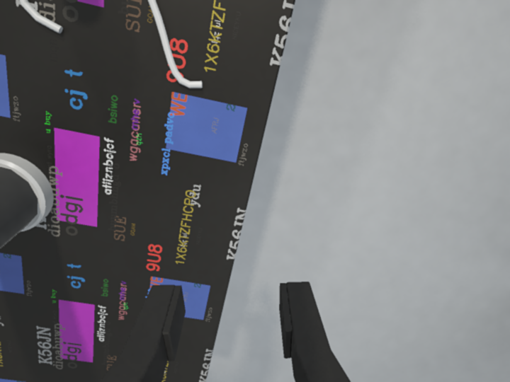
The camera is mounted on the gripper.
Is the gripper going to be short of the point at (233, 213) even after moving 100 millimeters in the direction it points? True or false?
true
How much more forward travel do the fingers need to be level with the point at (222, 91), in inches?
10.0 inches
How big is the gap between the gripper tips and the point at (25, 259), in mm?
407 millimeters
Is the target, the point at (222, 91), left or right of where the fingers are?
left
